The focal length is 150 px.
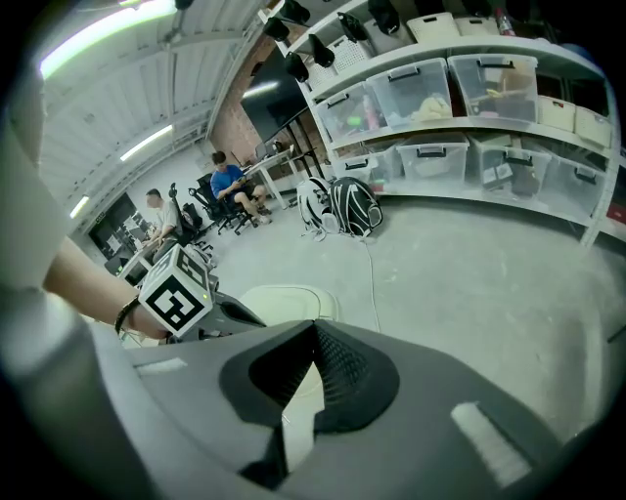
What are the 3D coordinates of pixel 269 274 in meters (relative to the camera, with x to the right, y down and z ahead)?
(-0.352, 0.201, 1.141)

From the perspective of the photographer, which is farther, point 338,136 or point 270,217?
point 270,217

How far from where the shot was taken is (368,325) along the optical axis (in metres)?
0.577

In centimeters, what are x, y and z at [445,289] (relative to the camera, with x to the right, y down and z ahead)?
(58.7, 17.9, 52.3)

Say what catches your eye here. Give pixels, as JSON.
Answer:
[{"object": "bin", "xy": [284, 297]}]

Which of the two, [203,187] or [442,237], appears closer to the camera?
[442,237]

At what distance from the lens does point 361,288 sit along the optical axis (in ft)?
2.398

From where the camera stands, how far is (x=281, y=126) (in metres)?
1.411

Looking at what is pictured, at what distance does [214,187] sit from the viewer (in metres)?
1.762

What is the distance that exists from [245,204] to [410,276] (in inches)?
80.83

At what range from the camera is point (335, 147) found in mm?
1036

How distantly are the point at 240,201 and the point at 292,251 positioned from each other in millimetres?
1261

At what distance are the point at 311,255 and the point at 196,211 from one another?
469.2 centimetres

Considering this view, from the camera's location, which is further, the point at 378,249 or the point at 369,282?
the point at 378,249

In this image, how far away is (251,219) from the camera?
2256 millimetres

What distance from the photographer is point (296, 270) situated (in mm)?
1052

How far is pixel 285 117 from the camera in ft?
4.233

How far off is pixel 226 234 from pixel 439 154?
3.194m
